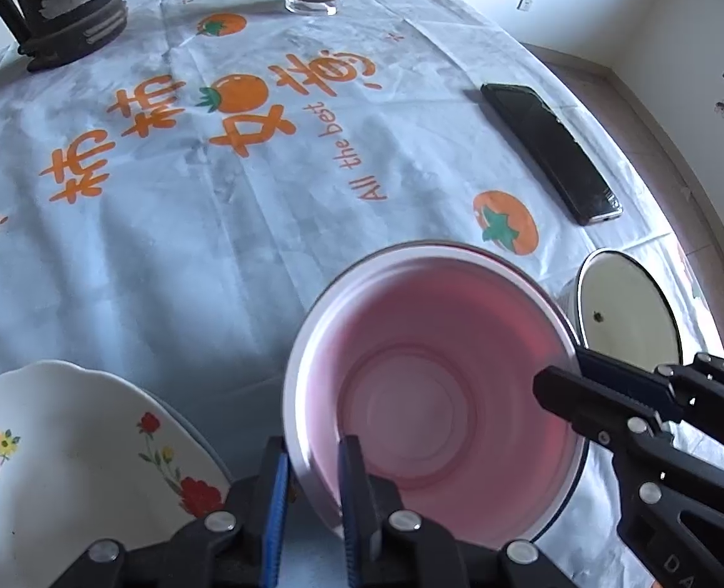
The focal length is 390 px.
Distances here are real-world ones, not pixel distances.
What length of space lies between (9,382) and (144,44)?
360mm

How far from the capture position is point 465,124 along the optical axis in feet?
0.95

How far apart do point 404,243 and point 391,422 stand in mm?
79

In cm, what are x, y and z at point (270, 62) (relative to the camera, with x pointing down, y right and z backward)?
(-20.9, -7.2, -28.7)

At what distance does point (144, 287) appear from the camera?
0.606 ft

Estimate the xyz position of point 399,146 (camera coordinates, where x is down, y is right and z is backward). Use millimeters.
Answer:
(-107, 29, -261)

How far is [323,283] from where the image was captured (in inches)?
8.08

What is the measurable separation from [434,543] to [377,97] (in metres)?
0.30

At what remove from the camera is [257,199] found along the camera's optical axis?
0.22 meters

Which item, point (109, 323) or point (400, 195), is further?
point (400, 195)

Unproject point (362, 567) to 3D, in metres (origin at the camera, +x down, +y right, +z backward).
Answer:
(0.054, 0.002, -0.062)

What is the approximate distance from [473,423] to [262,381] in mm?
103

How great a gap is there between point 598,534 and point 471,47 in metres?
0.47

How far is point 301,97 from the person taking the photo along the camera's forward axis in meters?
0.27

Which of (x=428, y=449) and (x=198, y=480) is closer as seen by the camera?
(x=198, y=480)

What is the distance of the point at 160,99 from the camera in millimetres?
250

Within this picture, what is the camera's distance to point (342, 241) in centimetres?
21.9

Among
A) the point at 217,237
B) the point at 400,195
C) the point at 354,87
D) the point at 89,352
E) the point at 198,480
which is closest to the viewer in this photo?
the point at 198,480

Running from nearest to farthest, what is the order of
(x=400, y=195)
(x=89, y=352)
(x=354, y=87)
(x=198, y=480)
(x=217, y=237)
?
(x=198, y=480)
(x=89, y=352)
(x=217, y=237)
(x=400, y=195)
(x=354, y=87)

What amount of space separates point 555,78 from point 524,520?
485 mm

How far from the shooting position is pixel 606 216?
28.0 cm

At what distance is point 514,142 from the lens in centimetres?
29.6

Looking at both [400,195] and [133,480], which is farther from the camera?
[400,195]
